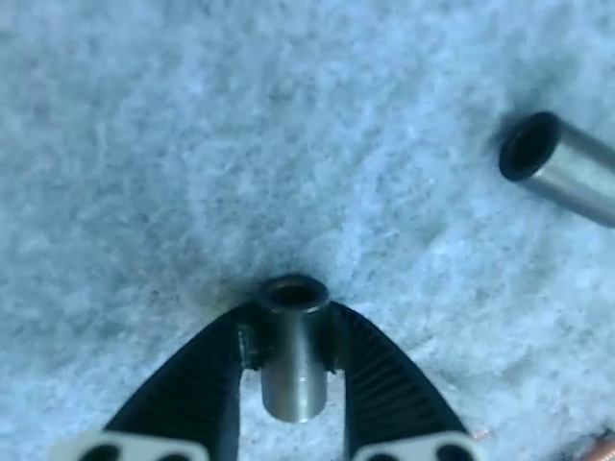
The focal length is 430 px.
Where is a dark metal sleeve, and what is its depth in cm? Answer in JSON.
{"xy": [548, 156], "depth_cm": 10.4}
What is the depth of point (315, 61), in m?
0.099
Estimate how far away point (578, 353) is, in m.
0.143
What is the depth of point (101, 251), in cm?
10.6
